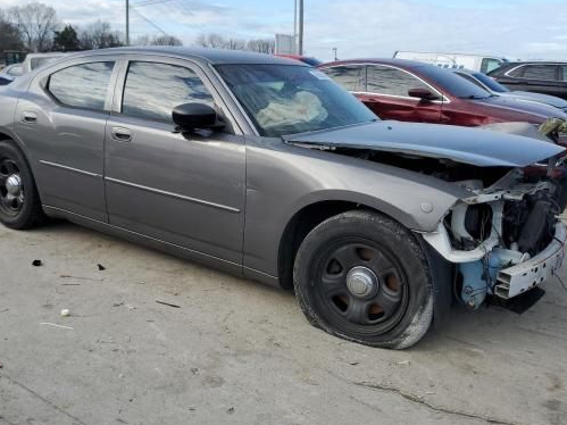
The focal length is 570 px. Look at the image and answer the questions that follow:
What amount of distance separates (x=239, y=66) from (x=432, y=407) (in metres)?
2.51

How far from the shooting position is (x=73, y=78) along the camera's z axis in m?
4.50

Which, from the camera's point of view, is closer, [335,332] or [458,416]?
[458,416]

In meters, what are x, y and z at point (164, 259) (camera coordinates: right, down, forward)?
(-0.93, 0.37, 4.44)

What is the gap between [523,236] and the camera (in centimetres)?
328

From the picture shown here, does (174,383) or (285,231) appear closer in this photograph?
(174,383)

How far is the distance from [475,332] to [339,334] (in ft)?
2.77

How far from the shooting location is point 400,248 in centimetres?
294

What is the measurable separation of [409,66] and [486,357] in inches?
213

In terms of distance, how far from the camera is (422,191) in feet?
9.51

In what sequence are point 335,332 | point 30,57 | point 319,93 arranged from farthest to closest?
point 30,57 > point 319,93 > point 335,332

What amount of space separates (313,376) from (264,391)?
0.28 metres

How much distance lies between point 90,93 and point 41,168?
77 centimetres

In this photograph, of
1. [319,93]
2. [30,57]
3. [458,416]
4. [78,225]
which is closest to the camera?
[458,416]

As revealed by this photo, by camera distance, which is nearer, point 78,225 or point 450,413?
point 450,413

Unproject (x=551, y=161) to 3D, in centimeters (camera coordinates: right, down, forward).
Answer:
(164, -31, 353)

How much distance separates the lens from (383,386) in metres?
2.81

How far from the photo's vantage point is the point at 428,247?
2.96m

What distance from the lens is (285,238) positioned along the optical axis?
11.0ft

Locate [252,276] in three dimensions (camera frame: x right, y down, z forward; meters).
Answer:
(-0.19, 0.40, 3.58)

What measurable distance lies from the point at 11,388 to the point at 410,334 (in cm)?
199

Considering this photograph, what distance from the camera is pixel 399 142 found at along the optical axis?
10.7 feet

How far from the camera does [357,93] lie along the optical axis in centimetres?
789
